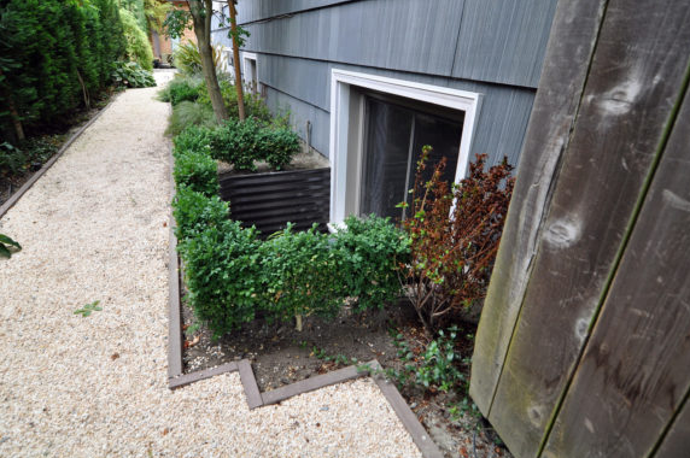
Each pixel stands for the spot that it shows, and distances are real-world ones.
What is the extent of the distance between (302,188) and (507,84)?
3.26 meters

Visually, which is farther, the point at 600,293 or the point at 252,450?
the point at 252,450

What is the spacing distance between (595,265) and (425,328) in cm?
174

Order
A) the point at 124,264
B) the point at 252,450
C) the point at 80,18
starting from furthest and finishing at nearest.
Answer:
1. the point at 80,18
2. the point at 124,264
3. the point at 252,450

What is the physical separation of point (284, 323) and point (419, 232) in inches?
53.8

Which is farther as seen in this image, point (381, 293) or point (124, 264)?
point (124, 264)

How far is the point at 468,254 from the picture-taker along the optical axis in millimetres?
2250

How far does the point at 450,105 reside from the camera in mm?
2461

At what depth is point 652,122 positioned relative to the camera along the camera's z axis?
86 cm

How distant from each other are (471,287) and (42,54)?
8.53m

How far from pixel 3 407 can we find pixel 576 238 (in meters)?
3.18

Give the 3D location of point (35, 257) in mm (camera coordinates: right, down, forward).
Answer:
(-3233, 294, 3839)

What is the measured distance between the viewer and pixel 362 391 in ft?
7.47

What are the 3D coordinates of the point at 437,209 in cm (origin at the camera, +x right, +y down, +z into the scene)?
(58, -13, 228)

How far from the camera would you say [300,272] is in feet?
7.97

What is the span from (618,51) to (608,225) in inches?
17.9

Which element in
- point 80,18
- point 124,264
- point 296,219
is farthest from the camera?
point 80,18

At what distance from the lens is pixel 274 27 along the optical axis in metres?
6.18

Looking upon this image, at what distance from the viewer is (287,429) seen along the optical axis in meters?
2.06

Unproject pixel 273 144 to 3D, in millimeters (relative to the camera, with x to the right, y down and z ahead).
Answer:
(-971, -1156, 4912)

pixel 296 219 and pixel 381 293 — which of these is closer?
pixel 381 293

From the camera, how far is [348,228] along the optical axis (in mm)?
2725

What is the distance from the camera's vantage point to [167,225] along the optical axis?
4629mm
